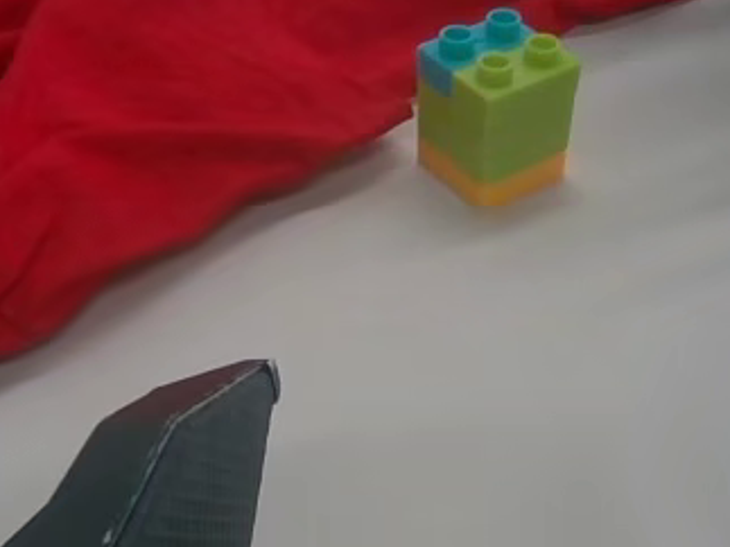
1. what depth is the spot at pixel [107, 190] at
0.227 metres.
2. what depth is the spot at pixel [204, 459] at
0.079 metres.
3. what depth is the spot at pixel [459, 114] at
0.232 metres.
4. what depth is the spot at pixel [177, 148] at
0.238 metres.
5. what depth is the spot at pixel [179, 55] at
0.278 metres.
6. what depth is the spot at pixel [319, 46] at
0.291 metres.
